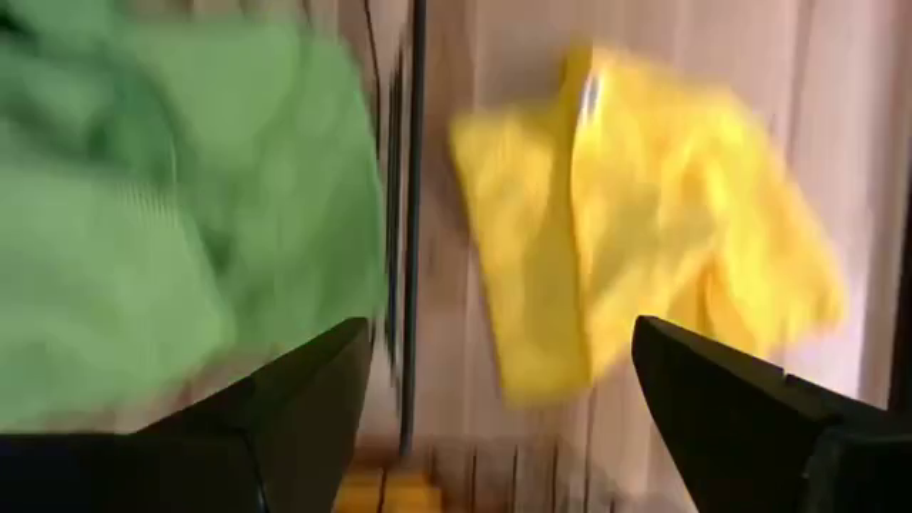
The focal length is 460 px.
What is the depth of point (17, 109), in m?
0.178
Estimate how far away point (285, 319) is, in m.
0.255
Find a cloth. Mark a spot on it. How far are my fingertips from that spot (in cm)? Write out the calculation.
Where the fingertips would meet: pixel (508, 337), depth ≈ 10.9 cm
Cloth: pixel (641, 218), depth ≈ 28.1 cm
Forward = object depth − fingertip depth = 28.1 − 10.9 = 17.2 cm
Right of the fingertips ≈ 9.8 cm
Down from the fingertips ≈ -4.3 cm
Straight-line distance = √(forward² + right² + down²) = √(17.2² + 9.8² + (-4.3)²) = 20.3 cm
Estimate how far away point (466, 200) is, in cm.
29.1
